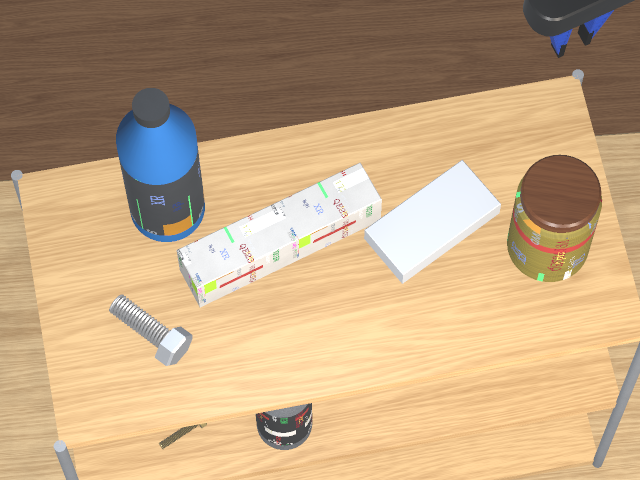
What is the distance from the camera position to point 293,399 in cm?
188.2

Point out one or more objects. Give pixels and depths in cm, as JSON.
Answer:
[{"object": "bolt", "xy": [153, 331], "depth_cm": 188.2}, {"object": "bottle", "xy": [160, 167], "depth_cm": 179.9}]

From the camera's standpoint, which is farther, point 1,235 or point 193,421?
point 1,235

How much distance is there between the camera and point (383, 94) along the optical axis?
3.10m

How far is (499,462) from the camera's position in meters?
2.25

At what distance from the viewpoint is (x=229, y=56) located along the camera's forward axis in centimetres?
312.2

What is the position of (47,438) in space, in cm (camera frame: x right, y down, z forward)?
(-28.3, 20.6, 227.3)

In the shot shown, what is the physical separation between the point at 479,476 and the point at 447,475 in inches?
1.29

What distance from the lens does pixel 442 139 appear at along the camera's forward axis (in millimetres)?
1977

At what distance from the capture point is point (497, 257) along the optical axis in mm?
1932

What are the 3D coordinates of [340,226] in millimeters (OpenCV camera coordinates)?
(18, -12, 1910)

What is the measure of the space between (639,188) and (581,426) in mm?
286

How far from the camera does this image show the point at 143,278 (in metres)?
1.93

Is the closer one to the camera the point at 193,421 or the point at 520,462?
the point at 193,421

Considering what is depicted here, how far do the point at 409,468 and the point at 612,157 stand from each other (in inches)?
16.70

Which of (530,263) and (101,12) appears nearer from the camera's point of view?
(530,263)

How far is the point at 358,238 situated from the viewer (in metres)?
1.94

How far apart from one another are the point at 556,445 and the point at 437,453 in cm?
12.3
